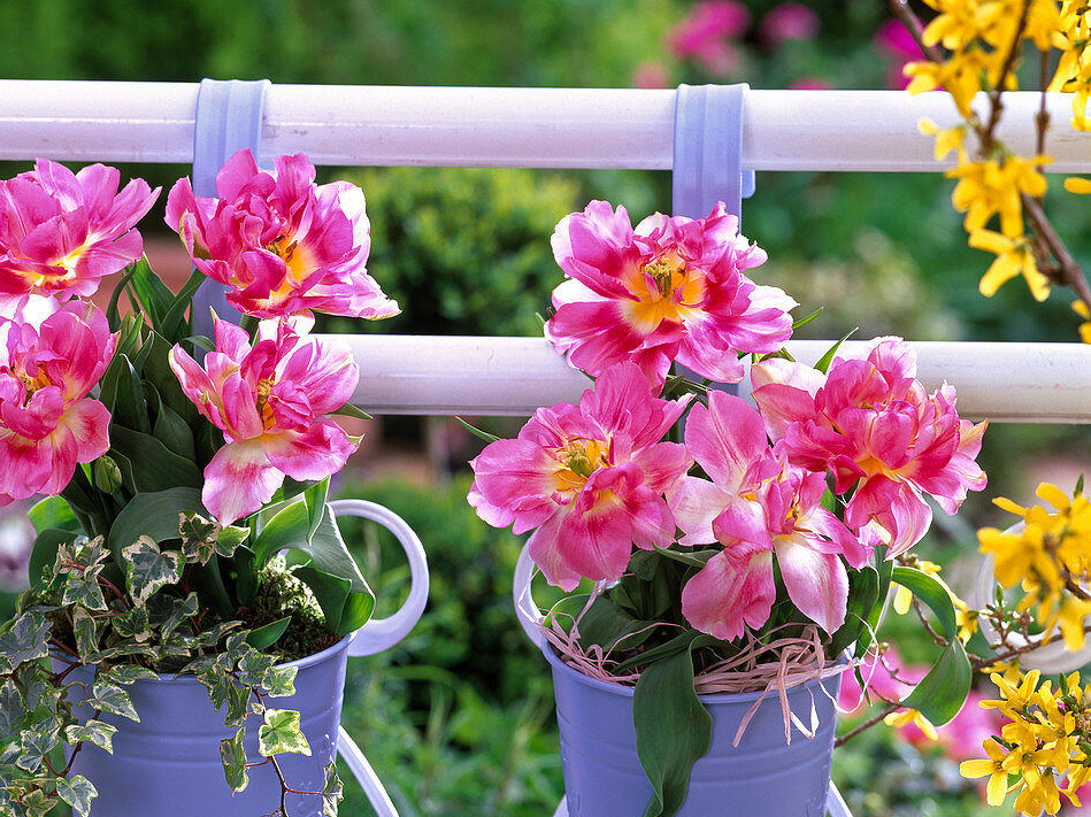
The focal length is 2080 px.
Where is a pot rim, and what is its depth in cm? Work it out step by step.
Location: (630, 688)
Edge pixels: (551, 668), (829, 676)
Size in pixels = sqrt((829 - 551)^2 + (676 - 668)^2) = 278 px
True size ≈ 14.4 cm
Distance = focal length * true size / size in pixels = 2080 * 14.4 / 278 = 107.7 cm
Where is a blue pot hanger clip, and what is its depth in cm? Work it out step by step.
Location: (709, 149)
Edge pixels: (707, 216), (711, 85)
Size in pixels = sqrt((711 - 707)^2 + (216 - 85)^2) = 131 px
True size ≈ 7.0 cm
Distance = focal length * true size / size in pixels = 2080 * 7.0 / 131 = 111.1 cm
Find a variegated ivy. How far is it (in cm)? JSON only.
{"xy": [120, 650], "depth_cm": 105.6}
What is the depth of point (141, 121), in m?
1.167
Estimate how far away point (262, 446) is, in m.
1.029
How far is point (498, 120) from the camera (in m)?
1.158
